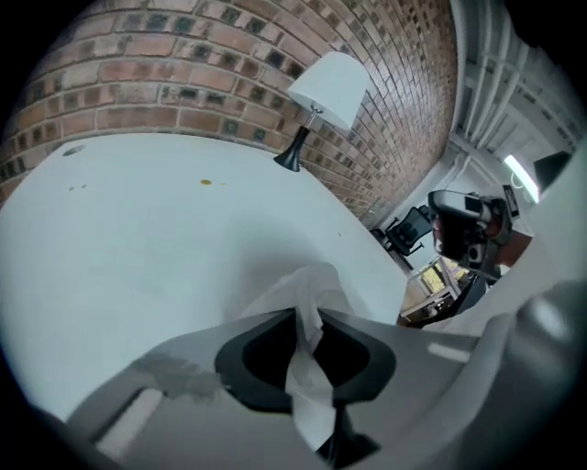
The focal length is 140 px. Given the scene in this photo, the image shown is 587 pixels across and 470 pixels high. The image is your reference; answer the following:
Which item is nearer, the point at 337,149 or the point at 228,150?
the point at 228,150

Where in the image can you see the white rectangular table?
(138,240)

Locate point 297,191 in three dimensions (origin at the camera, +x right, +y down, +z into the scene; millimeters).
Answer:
(0, -113, 316)

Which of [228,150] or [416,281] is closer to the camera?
[228,150]

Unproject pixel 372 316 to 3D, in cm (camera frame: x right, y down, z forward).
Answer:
(10.4, 10.6, 16.3)

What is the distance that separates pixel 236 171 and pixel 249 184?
2.09 inches

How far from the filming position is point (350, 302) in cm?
16.2

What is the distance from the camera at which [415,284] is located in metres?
2.155

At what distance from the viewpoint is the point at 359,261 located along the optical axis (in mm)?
240

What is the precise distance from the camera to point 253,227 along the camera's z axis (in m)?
0.170

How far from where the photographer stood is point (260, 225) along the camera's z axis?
178mm

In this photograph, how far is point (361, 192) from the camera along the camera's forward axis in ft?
3.699

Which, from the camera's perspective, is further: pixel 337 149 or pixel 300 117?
pixel 337 149

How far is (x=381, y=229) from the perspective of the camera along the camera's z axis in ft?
9.250

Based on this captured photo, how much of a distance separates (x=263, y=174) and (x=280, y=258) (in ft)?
0.734

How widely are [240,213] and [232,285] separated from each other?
0.099 metres

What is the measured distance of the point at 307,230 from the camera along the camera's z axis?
22.2 centimetres

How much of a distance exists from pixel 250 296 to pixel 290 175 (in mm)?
350

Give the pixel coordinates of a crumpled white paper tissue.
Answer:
(314,283)
